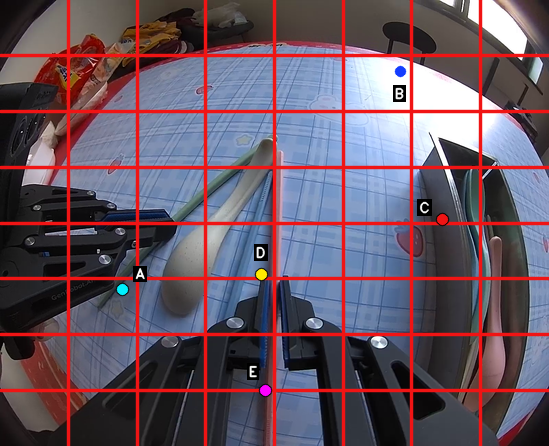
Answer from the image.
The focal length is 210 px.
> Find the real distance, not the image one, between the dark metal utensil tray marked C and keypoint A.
The estimated distance from keypoint A to the dark metal utensil tray marked C is 25.6cm.
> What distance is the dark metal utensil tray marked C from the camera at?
The distance from the camera to the dark metal utensil tray marked C comes out to 11.6cm.
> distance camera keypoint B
Measured from the camera, keypoint B is 23.6cm away.
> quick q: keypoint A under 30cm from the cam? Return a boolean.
true
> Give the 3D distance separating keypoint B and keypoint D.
As the crow flies, keypoint B to keypoint D is 38.7cm.
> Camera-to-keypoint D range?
The depth at keypoint D is 13.4cm.
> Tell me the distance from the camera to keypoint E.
The camera is separated from keypoint E by 10.3cm.
